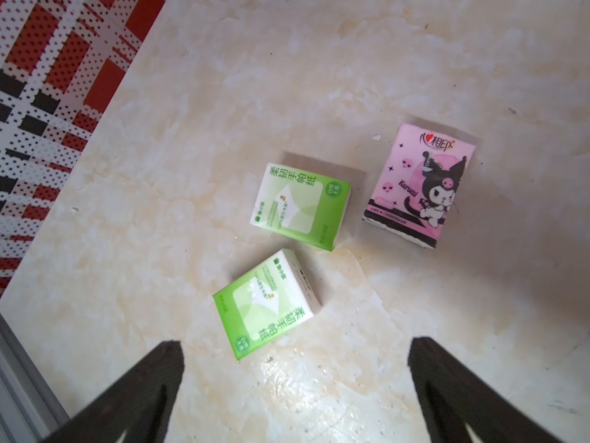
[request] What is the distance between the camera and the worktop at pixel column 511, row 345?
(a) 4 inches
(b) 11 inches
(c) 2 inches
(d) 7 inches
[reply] d
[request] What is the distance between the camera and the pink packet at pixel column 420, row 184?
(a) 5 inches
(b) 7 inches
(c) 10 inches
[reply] b
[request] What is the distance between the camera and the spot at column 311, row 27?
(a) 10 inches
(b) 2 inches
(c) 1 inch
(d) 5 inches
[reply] a
